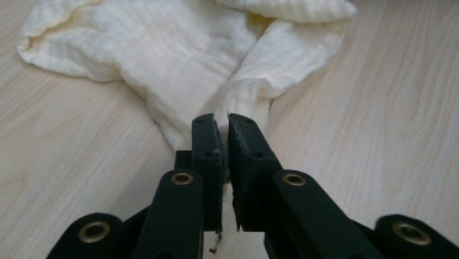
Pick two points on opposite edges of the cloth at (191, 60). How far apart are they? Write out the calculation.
Physical span ≈ 19.3 cm
Edge pixels: (25, 60), (326, 60)
Span in the image = 326 − 25 = 301 px
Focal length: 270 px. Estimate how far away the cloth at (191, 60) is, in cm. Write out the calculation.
Depth = focal length × physical span / span in the image = 270 × 19.3 / 301 = 17.3 cm
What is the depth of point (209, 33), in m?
0.185
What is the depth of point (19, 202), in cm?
13.3
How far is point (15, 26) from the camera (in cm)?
18.3
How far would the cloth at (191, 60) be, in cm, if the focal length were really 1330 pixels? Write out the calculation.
Depth = focal length × physical span / span in the image = 1330 × 19.3 / 301 = 85.3 cm
